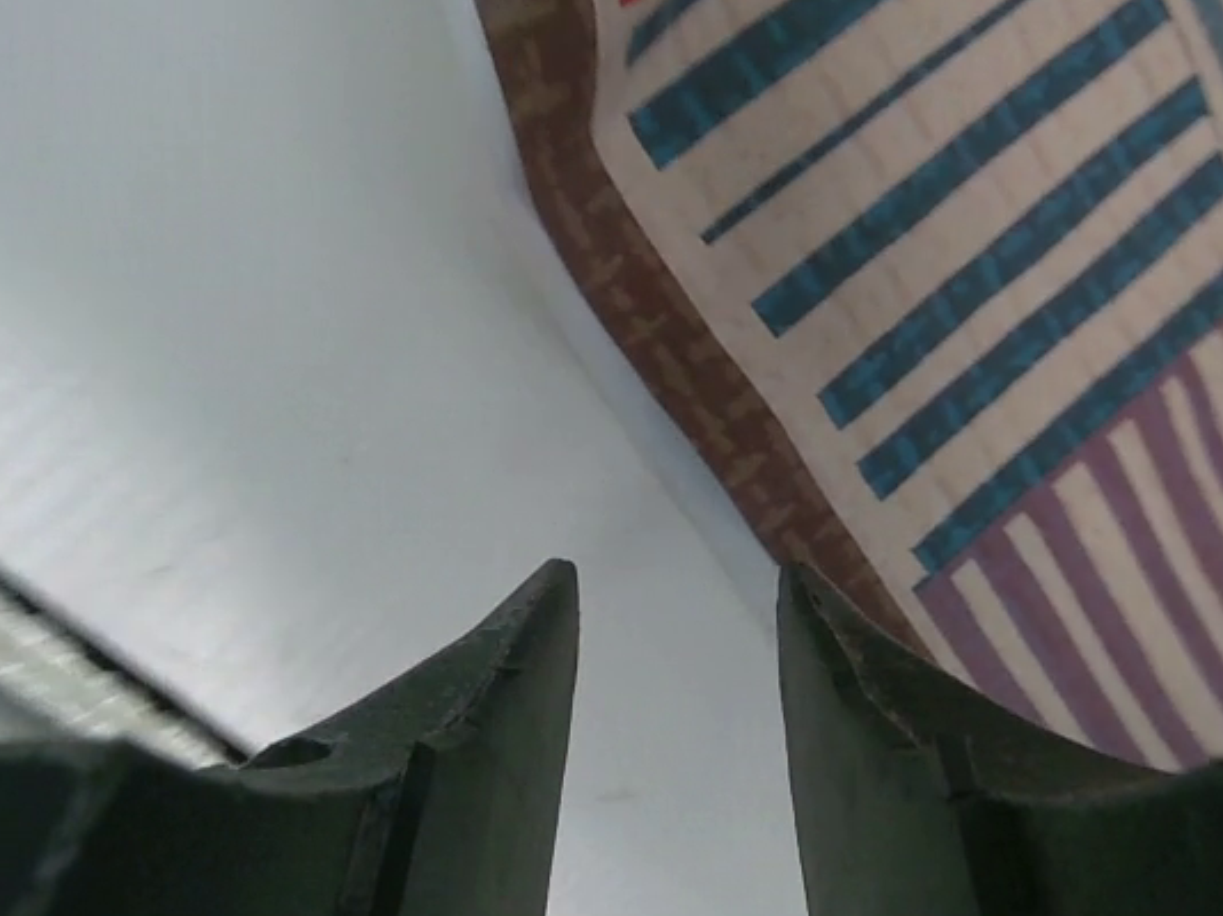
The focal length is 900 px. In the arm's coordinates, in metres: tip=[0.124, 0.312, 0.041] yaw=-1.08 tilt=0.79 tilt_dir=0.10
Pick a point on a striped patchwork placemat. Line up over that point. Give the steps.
Striped patchwork placemat: pixel (995, 234)
Where the gripper would land: (615, 524)
Offset right in the image ≈ 0.088 m
Offset up in the image ≈ 0.060 m
Image right, in the arm's axes = (cos(yaw), sin(yaw)) = (cos(-1.08), sin(-1.08)) = (0.471, -0.882)
Image up, in the arm's axes = (-sin(yaw), cos(yaw)) = (0.882, 0.471)
Move = offset right × image right + offset up × image up = 0.088 × (0.471, -0.882) + 0.060 × (0.882, 0.471) = (0.094, -0.049) m
Target = tip + move = (0.124, 0.312) + (0.094, -0.049) = (0.218, 0.263) m
Length of the move = √(0.094² + (-0.049)²) = 0.106 m
Lined up before moving (within 0.02 m)? 0.106 ≥ 0.02, so no
